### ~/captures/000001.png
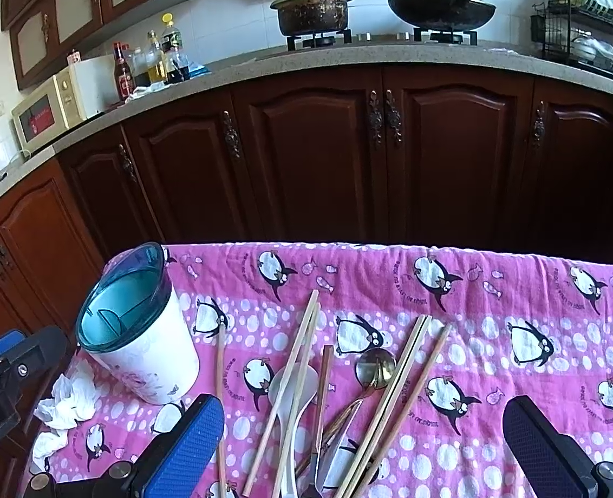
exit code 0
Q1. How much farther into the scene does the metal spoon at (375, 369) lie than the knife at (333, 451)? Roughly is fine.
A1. Roughly 5 centimeters farther from the camera.

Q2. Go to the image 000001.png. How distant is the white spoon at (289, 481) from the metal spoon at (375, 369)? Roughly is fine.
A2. I get 14 centimeters.

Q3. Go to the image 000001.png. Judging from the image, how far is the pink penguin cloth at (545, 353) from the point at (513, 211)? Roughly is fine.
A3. Around 72 centimeters, point to point.

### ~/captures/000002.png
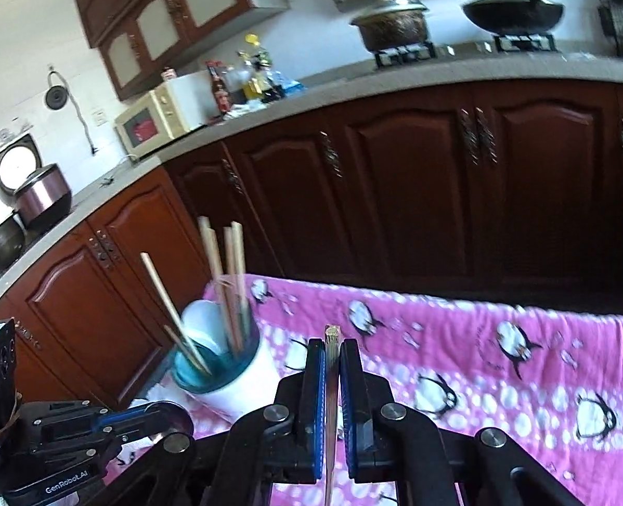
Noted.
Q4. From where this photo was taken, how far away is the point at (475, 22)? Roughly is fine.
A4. 70 centimeters.

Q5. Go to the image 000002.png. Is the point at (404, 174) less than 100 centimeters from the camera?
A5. Yes

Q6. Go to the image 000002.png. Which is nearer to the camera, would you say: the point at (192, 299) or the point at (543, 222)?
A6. The point at (543, 222) is nearer the lens.

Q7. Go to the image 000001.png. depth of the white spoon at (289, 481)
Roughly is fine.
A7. 23 centimeters or so.

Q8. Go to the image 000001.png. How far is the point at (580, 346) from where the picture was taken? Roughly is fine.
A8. About 26 centimeters.

